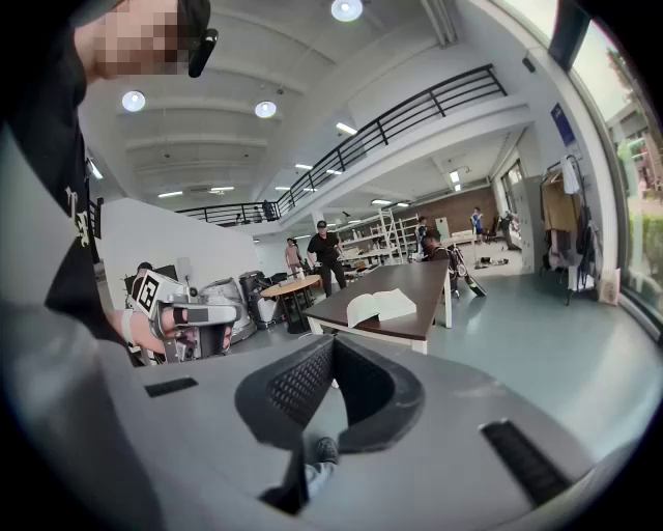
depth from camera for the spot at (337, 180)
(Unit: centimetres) 365.2 cm, roughly.
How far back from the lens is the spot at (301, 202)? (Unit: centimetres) The depth is 479.5 cm.
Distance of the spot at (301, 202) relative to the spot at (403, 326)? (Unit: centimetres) Just about 487.6 cm.
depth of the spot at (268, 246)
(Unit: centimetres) It's roughly 693.4 cm from the lens.
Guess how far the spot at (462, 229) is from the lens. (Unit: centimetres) Maybe 487.2 cm.
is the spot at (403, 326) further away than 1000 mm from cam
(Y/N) N
